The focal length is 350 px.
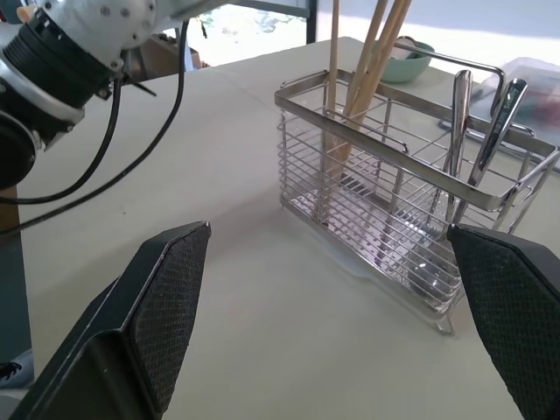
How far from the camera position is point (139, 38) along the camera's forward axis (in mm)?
248

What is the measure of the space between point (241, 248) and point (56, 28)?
0.791 feet

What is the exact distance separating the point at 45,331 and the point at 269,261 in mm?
211

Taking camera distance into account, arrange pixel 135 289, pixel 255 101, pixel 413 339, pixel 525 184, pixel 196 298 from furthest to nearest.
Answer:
pixel 255 101 > pixel 413 339 > pixel 525 184 > pixel 196 298 > pixel 135 289

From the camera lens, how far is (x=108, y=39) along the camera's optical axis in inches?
9.34

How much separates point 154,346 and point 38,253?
14.80 inches

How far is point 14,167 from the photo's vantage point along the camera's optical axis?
243mm

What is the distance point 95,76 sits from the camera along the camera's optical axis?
252 millimetres

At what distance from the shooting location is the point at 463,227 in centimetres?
9.6

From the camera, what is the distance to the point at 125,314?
5.9 centimetres

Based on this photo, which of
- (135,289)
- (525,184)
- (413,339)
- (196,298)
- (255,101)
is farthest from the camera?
(255,101)

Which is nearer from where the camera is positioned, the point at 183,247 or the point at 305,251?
the point at 183,247

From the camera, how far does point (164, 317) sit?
0.069m

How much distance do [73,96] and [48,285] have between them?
0.193 meters

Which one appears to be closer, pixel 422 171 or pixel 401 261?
pixel 422 171

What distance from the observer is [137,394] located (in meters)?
0.063

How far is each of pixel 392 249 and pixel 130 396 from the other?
0.279 metres

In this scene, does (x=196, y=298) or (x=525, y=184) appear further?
(x=525, y=184)

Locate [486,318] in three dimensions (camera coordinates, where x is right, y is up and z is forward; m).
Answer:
(0.051, -0.026, 0.082)

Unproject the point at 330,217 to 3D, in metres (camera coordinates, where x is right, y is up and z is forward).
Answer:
(0.058, -0.008, 0.366)

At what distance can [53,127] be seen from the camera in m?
0.259

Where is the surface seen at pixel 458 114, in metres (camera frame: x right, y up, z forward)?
(0.136, 0.070, 0.254)

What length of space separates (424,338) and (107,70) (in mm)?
330
